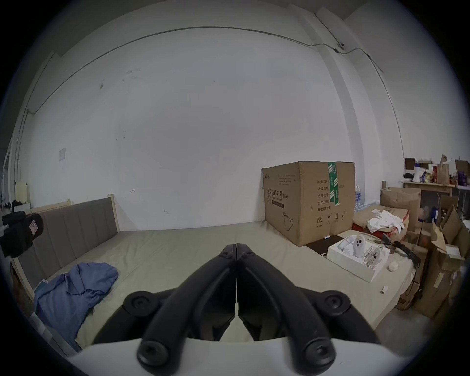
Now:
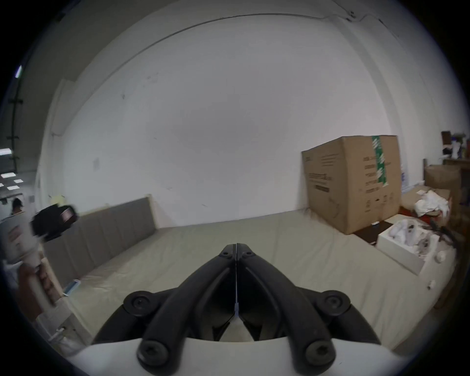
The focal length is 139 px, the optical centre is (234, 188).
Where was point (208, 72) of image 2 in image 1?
[189, 79]
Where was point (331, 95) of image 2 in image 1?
[299, 119]
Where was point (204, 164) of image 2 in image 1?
[169, 171]
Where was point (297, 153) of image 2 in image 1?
[258, 169]
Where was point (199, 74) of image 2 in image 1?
[179, 79]
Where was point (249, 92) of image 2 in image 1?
[222, 106]
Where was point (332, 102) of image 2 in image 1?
[299, 125]
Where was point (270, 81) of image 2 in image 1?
[245, 99]
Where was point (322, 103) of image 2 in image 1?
[289, 126]
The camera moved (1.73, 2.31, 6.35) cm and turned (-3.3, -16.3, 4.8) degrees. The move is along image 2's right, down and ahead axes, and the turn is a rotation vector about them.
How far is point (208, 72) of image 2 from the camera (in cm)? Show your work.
In image 1: (189, 79)
Lens distortion: too large to triangulate
Estimated depth ~ 110.6 cm
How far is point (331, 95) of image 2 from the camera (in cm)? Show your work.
In image 1: (299, 119)
Lens distortion: too large to triangulate
Estimated depth ~ 96.9 cm
